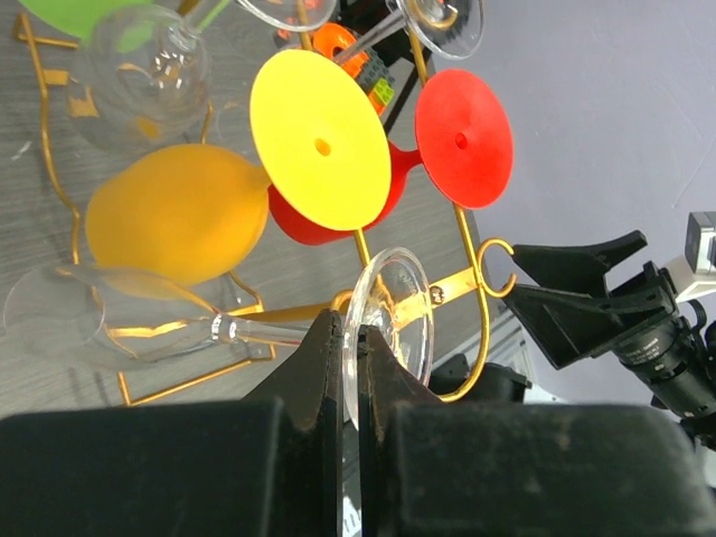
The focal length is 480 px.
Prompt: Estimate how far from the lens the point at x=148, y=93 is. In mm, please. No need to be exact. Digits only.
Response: 257

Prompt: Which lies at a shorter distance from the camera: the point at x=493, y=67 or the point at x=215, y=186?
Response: point at x=215, y=186

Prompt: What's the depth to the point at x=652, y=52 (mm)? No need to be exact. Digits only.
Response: 681

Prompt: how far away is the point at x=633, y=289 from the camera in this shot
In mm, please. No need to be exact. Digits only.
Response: 420

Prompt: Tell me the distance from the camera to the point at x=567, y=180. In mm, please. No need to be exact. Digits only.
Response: 803

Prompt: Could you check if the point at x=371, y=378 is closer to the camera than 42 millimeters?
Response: nope

